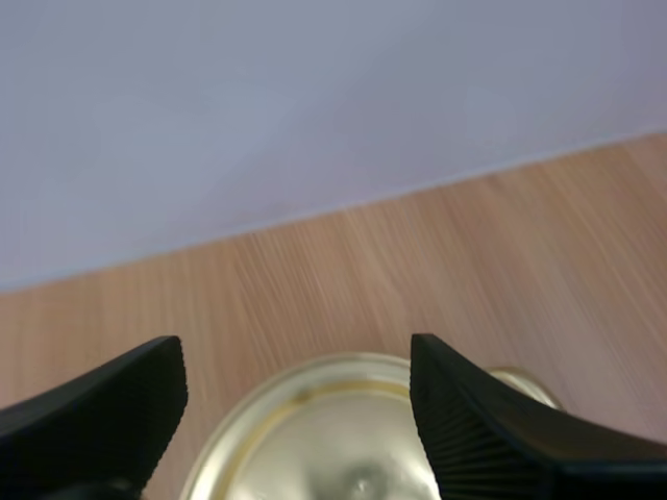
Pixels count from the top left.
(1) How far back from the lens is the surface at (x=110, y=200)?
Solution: The camera is 24.0 cm from the surface at (x=110, y=200).
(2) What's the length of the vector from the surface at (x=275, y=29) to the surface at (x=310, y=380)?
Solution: Close to 16.5 cm.
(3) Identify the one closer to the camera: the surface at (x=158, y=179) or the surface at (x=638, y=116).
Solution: Going with the surface at (x=158, y=179).
